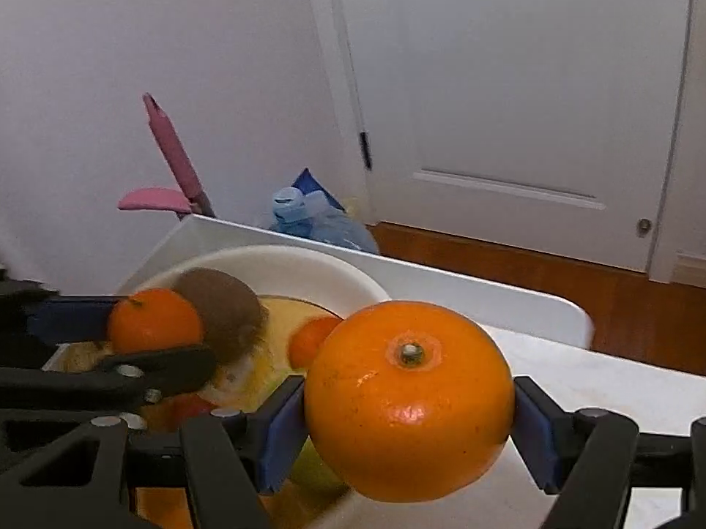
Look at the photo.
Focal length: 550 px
### How wide is the large orange at x=407, y=390, so I know how far to open the claw? No need to be exact.
49 mm

### Which is further off, the large orange at x=407, y=390 or the smaller orange fruit at x=147, y=320?
The smaller orange fruit

